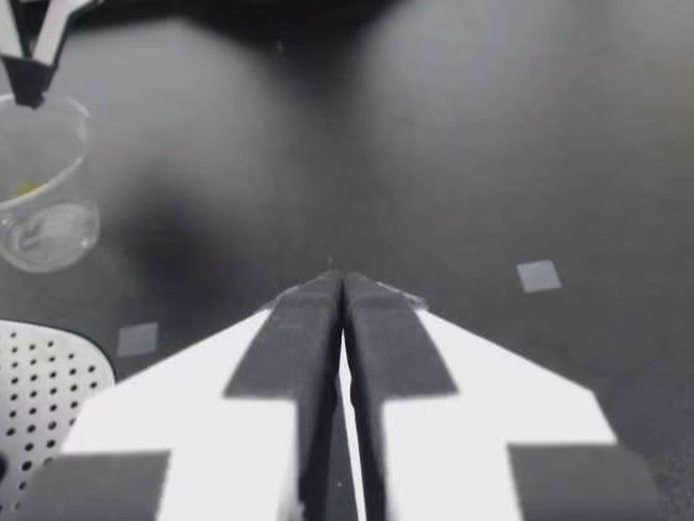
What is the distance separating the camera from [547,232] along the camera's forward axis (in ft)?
1.387

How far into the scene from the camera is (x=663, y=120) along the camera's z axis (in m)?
0.466

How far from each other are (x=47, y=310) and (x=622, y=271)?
0.984ft

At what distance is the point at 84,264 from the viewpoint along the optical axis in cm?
44.1

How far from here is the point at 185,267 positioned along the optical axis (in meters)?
0.432

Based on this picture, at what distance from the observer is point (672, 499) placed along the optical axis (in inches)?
12.94

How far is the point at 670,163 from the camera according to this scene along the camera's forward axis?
444 millimetres

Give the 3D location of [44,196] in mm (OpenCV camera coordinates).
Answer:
(-148, -31, 388)

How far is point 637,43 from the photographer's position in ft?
1.680

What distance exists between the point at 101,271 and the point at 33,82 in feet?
0.349

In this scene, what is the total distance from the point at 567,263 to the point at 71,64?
1.208 feet

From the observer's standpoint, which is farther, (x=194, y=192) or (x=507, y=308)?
(x=194, y=192)

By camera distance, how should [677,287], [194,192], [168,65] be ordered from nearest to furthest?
1. [677,287]
2. [194,192]
3. [168,65]

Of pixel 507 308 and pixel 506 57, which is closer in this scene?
pixel 507 308

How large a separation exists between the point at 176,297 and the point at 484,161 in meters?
0.190

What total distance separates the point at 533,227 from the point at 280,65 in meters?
0.213

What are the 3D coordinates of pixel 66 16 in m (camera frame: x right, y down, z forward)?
(-0.133, -0.116, 0.377)

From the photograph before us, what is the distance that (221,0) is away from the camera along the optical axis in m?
0.585

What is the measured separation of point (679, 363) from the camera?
0.367m

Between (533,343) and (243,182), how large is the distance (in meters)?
0.193

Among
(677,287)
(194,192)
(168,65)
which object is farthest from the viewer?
(168,65)

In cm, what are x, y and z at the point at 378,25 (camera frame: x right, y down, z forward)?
(2.2, -16.4, 55.1)
